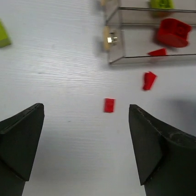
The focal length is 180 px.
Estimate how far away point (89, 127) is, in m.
0.315
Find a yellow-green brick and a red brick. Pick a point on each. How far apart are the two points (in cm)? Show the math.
Yellow-green brick: pixel (161, 0), depth ≈ 34.9 cm
Red brick: pixel (173, 32), depth ≈ 32.4 cm
Offset in the image plane ≈ 7.2 cm
Depth offset = 34.9 - 32.4 = 2.5 cm
Distance = √(offset in the image plane² + depth offset²) = √(7.2² + 2.5²) = 7.6 cm
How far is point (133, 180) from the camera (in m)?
0.329
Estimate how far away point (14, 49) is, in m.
0.294
